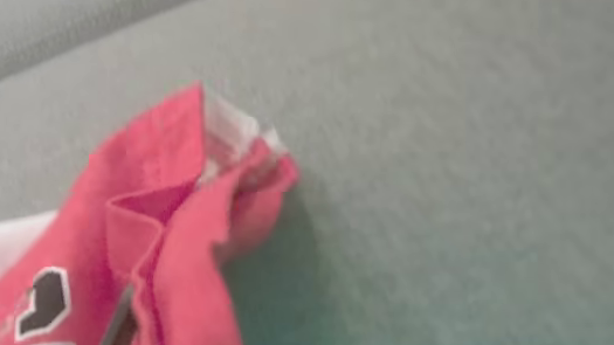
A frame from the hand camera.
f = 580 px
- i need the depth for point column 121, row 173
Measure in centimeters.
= 12.9
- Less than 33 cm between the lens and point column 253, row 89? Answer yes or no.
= Yes.
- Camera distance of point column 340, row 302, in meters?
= 0.144
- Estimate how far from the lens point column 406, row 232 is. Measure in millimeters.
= 158
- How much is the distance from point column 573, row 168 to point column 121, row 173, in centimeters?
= 11.5
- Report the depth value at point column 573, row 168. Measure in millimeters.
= 167
